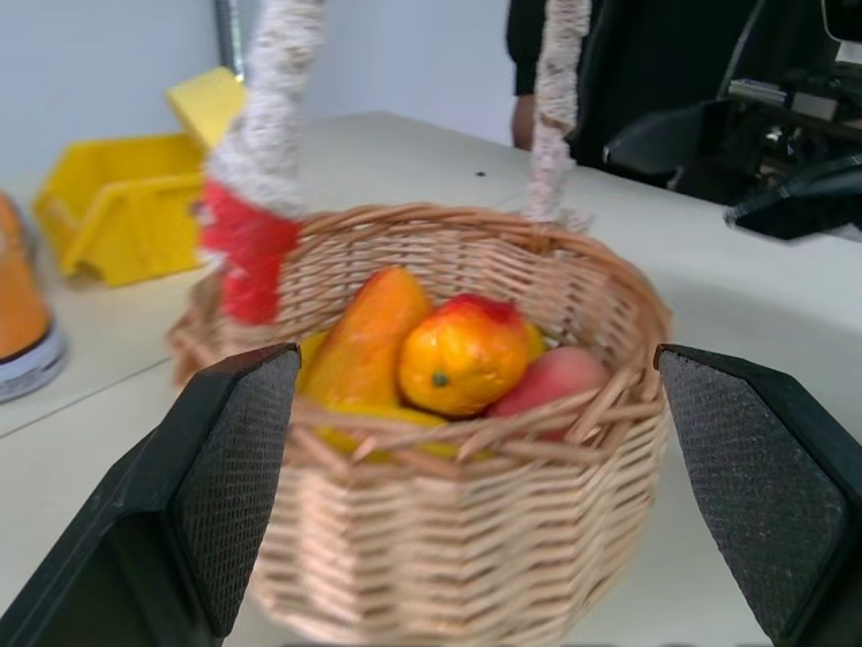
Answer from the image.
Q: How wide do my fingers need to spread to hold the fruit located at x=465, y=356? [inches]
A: 2.4 in
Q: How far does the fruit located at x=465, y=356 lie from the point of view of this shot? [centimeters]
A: 21.7 cm
